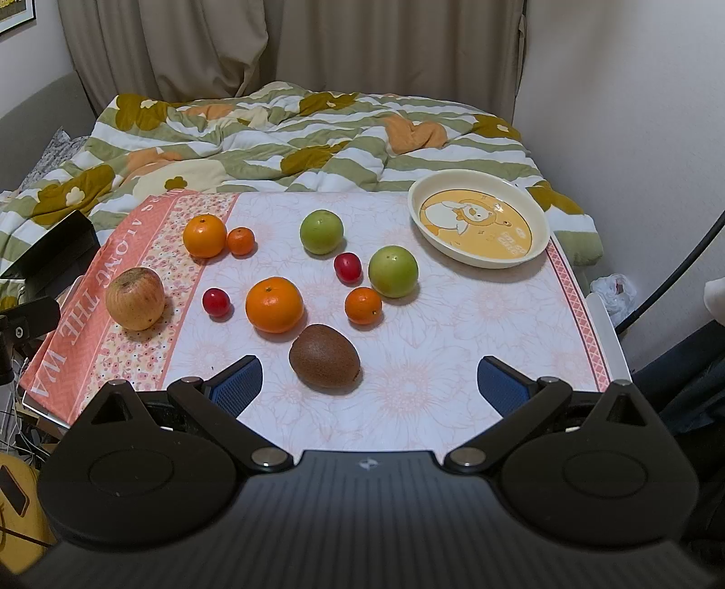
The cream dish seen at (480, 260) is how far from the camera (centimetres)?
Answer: 36.6 cm
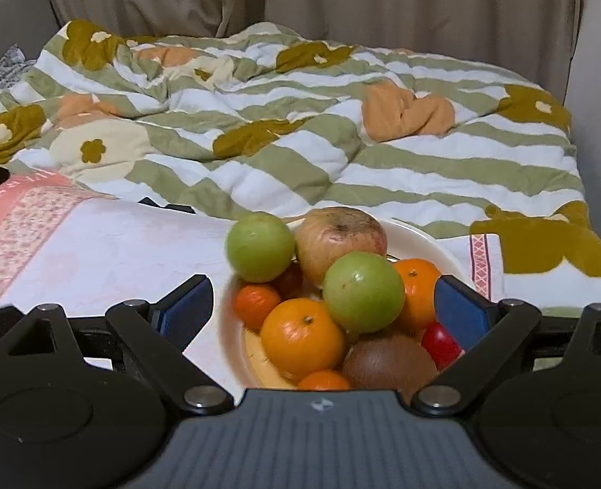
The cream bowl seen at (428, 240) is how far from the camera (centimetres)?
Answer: 32.7 cm
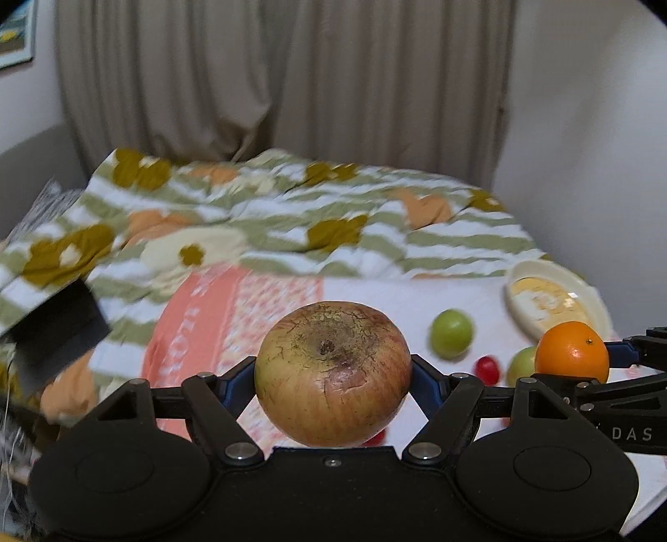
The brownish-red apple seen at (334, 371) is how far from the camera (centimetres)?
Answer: 11.3 cm
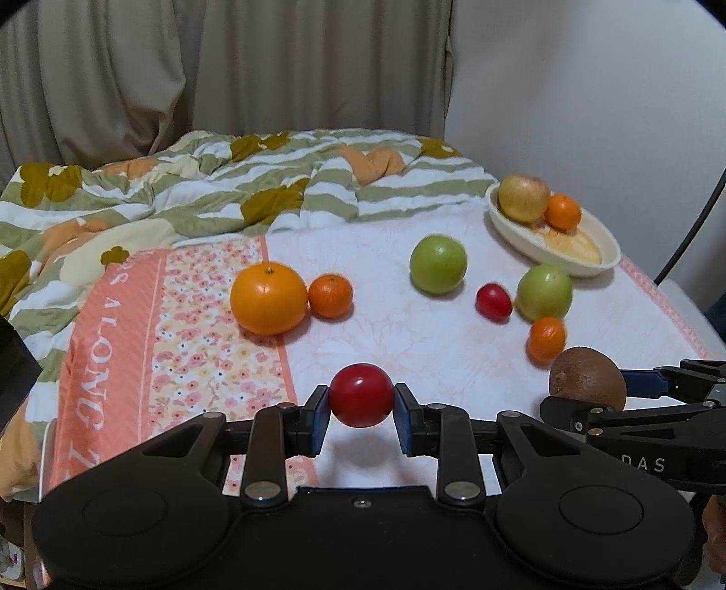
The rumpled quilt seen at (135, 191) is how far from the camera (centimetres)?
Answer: 73.0 cm
